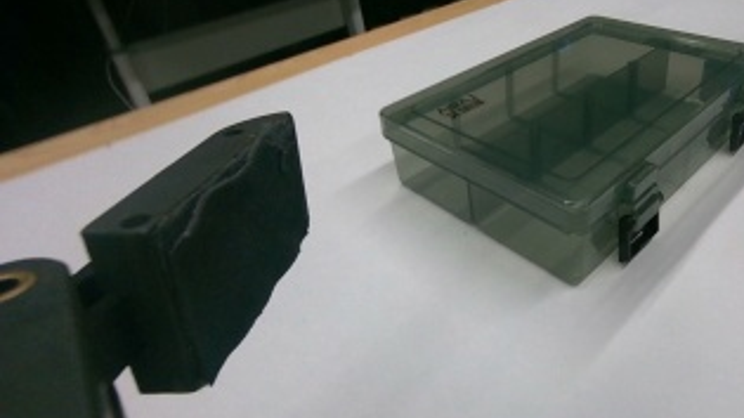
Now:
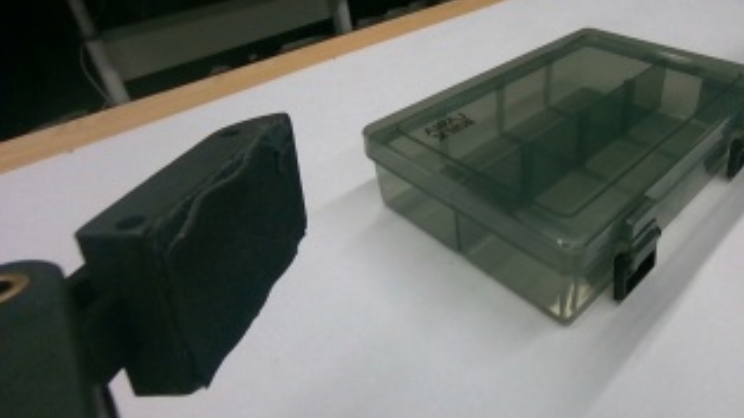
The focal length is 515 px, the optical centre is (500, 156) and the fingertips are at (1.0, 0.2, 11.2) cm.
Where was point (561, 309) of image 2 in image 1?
[568, 270]
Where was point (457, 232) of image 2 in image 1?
[470, 205]
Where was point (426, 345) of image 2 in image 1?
[442, 307]
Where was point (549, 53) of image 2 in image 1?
[555, 39]
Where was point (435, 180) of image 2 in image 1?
[451, 156]
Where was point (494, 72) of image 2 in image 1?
[503, 57]
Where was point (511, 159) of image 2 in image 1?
[521, 134]
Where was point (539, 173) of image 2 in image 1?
[548, 150]
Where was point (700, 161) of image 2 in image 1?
[701, 132]
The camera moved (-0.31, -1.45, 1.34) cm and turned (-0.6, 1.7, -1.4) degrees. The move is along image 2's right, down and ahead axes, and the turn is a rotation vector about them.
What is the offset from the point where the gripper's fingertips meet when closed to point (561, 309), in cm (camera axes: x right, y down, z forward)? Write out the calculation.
Match in image 1: (568, 270)
Lens distortion: small
Corrected for the turn = (568, 270) rotated by (0.6, -1.7, 1.4) degrees = (550, 265)
Parallax in y = 265 - 309 = -44 px
Pixels from centre = 265 - 156 = 109 px
Depth = (focal length × move down - pixels from centre × move ahead) / parallax = (515 × (-1.45) - 109 × 1.34) / (-44) = (-746.75 - 146.06) / (-44) = -892.81 / (-44) = 20.3 cm
Right of the camera = (x - centre x) × depth / focal length = (561 - 500) × 20.3 / 515 = 2.4 cm
Down from the camera = (y - centre y) × depth / focal length = (309 - 156) × 20.3 / 515 = 6.0 cm
From the fingertips = (right, down, depth) - fingertips = (2.4, 6.0, 20.3) - (1.0, 0.2, 11.2) = (1.4, 5.8, 9.1) cm
Between the fingers? no
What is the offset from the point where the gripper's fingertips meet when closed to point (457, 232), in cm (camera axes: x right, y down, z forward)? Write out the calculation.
Match in image 1: (470, 205)
Lens distortion: small
Corrected for the turn = (470, 205) rotated by (0.6, -1.7, 1.4) degrees = (454, 199)
Parallax in y = 199 - 232 = -33 px
Pixels from centre = 199 - 156 = 43 px
Depth = (focal length × move down - pixels from centre × move ahead) / parallax = (515 × (-1.45) - 43 × 1.34) / (-33) = (-746.75 - 57.62) / (-33) = -804.37 / (-33) = 24.4 cm
Right of the camera = (x - centre x) × depth / focal length = (457 - 500) × 24.4 / 515 = -2.0 cm
Down from the camera = (y - centre y) × depth / focal length = (232 - 156) × 24.4 / 515 = 3.6 cm
From the fingertips = (right, down, depth) - fingertips = (-2.0, 3.6, 24.4) - (1.0, 0.2, 11.2) = (-3.0, 3.4, 13.2) cm
Between the fingers? no
